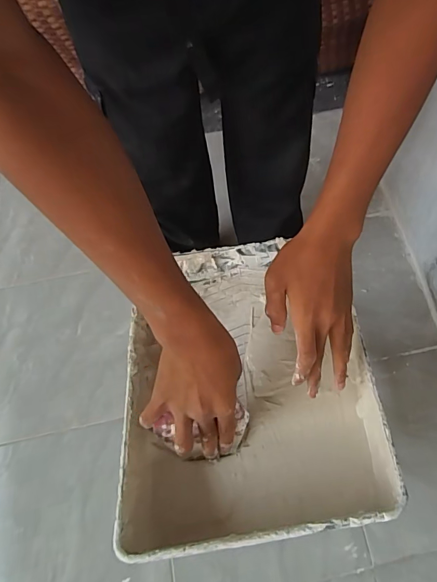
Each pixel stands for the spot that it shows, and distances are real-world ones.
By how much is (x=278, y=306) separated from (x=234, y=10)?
0.396 meters

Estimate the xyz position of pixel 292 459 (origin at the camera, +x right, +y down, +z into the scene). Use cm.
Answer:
(8.7, 19.0, 43.7)

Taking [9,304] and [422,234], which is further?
[9,304]

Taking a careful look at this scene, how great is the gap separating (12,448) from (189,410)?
29.85 inches

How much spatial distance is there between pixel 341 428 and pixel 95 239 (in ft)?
1.089

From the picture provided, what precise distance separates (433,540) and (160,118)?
949 millimetres

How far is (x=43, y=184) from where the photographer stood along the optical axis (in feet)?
0.954

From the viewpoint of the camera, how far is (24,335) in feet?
3.556

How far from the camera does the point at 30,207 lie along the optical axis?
1.202 meters

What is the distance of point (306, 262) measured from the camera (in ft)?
1.234

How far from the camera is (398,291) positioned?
0.974m

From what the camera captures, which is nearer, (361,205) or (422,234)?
(361,205)

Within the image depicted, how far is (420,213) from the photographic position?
86.5 cm

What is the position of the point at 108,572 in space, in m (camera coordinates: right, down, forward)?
(-0.208, 0.561, 0.835)

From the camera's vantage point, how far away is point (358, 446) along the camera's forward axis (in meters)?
0.429

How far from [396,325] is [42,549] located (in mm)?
923

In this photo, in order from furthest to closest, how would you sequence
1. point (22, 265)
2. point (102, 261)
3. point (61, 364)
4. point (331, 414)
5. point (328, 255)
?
point (22, 265) → point (61, 364) → point (331, 414) → point (328, 255) → point (102, 261)

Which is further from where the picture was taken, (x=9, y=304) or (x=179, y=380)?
(x=9, y=304)

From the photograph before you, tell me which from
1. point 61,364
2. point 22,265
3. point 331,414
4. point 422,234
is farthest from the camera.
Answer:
point 22,265

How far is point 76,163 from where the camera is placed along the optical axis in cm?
29.3

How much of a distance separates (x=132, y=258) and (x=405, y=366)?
0.812 metres

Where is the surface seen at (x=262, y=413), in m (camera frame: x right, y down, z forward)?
(0.057, 0.145, 0.467)

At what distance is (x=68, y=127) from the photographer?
0.284 metres
